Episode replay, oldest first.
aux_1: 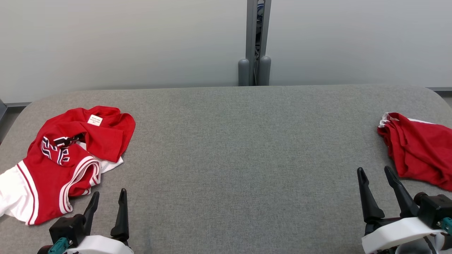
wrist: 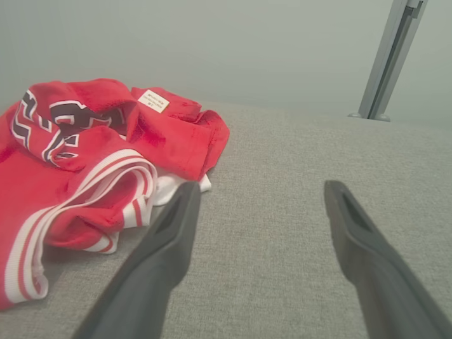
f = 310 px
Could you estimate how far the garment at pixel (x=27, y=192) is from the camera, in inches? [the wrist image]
9.1in
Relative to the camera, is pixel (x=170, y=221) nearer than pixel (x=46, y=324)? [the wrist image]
yes
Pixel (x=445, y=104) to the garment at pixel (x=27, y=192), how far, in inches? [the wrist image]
33.2in
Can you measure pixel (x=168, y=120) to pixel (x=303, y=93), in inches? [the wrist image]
19.3in
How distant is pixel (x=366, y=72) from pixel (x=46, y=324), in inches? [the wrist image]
28.2in
